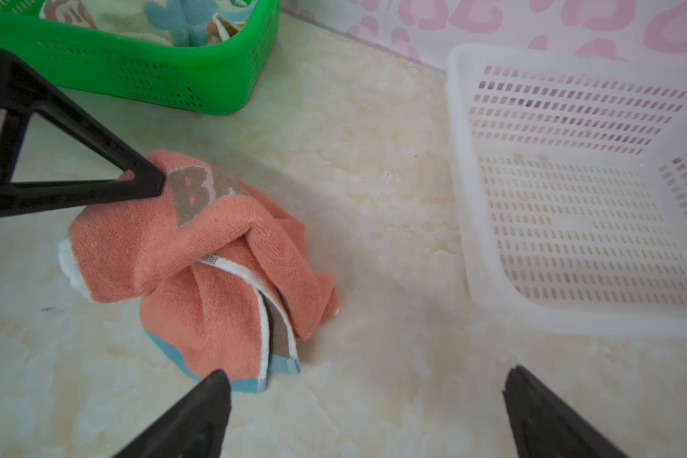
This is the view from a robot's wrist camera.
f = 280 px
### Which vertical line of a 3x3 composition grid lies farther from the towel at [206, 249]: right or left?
right

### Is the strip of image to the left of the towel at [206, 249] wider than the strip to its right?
no

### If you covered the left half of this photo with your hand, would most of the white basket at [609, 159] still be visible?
yes

